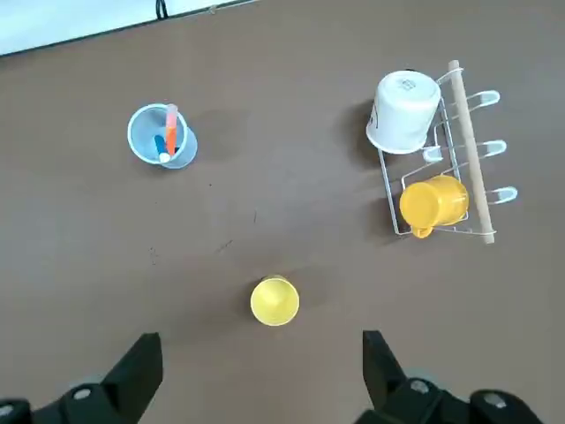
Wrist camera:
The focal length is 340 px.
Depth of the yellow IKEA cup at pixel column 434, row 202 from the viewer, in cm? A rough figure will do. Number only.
46

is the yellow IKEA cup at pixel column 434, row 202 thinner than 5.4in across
yes

